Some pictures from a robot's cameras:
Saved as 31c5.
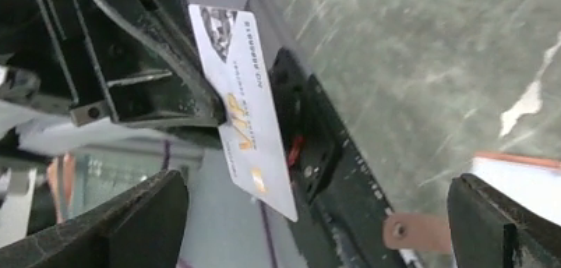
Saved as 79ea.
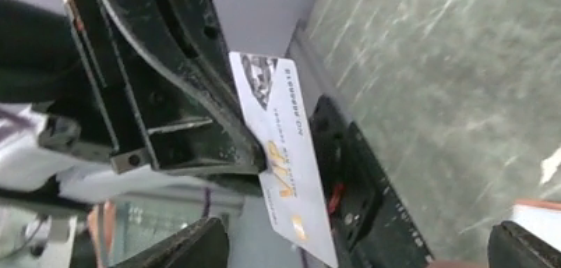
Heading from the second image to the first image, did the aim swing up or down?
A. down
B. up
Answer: A
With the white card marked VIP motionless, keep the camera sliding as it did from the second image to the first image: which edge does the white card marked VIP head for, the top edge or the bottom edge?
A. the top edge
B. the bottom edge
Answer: A
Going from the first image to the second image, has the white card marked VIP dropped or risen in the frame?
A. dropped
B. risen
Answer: A
